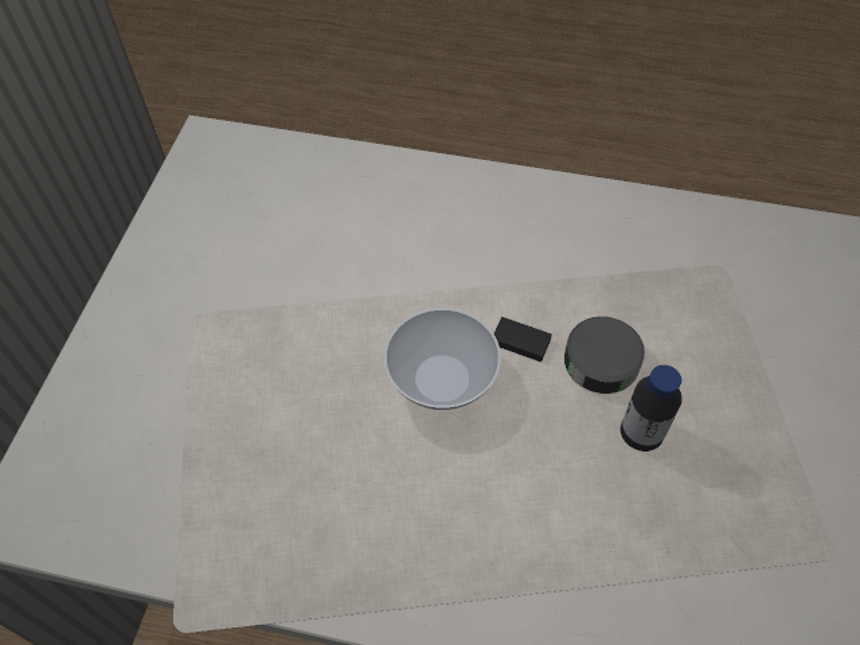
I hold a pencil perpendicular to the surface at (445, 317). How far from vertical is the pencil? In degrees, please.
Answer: 67 degrees.
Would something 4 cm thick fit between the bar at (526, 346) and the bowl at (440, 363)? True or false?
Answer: False.
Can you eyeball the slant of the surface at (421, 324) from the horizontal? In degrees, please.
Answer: 64 degrees.
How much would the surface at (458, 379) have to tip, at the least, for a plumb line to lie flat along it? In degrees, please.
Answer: 90 degrees.
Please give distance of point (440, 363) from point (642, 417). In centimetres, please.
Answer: 23 cm.
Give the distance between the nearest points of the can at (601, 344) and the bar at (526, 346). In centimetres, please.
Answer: 2 cm.
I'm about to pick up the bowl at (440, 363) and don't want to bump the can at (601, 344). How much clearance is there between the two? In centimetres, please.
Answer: 8 cm.
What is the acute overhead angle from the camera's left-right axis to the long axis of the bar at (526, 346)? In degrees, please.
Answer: 24 degrees.
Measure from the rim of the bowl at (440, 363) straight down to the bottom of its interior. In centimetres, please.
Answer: 5 cm.
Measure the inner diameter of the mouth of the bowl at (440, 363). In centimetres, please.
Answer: 12 cm.
